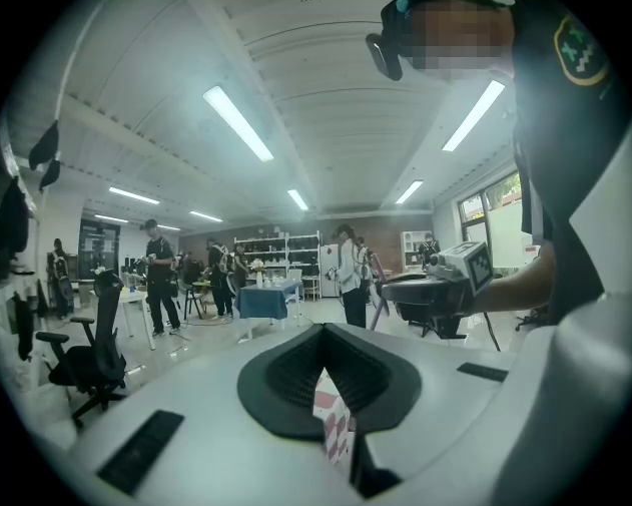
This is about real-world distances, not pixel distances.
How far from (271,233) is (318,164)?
113.40 inches

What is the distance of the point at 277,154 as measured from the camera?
222.5 centimetres

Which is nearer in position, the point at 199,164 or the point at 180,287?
the point at 199,164

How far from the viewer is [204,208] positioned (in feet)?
13.578

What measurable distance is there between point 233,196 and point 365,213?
153.17 inches

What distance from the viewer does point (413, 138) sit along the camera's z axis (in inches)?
69.10

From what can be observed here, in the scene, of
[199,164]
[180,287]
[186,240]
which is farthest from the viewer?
[186,240]

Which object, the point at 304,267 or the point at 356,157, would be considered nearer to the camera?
the point at 356,157

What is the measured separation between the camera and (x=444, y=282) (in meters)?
0.181

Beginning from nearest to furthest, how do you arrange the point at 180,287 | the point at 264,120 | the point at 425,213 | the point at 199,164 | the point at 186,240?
the point at 264,120, the point at 199,164, the point at 180,287, the point at 425,213, the point at 186,240

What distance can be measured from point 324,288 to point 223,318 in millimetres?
2709

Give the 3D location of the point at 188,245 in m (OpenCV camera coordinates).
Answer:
(-5.243, -0.281, 5.171)

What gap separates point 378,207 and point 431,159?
8.022 feet

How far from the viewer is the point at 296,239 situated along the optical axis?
470.9cm

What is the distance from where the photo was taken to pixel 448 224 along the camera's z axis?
3.687m

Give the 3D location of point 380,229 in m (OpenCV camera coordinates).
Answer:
(2.046, -0.737, 4.573)

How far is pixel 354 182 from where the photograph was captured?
3.289m

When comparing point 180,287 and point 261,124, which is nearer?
point 261,124

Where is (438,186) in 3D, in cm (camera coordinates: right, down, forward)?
(333.3, -180.7, 325.2)

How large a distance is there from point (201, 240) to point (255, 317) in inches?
205.67

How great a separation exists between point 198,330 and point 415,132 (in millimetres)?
4615

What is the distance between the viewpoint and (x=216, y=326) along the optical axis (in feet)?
7.392

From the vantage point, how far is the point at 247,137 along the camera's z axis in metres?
1.386
